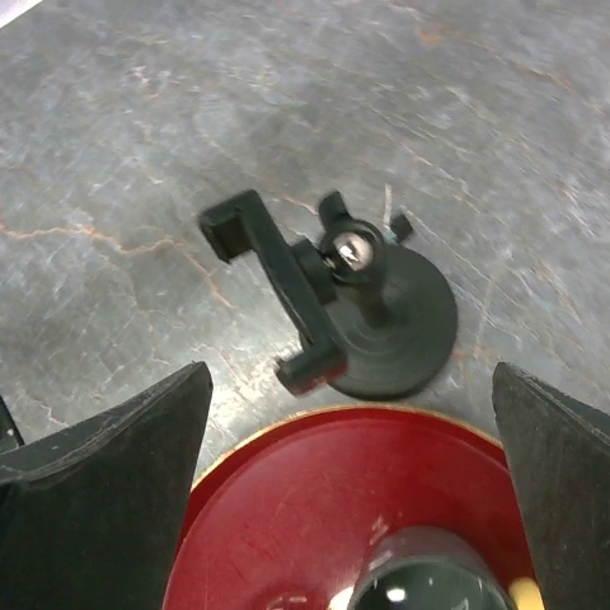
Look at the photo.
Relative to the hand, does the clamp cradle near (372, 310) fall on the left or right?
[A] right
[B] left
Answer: A
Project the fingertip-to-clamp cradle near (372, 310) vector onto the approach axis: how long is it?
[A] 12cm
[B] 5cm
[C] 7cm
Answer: A
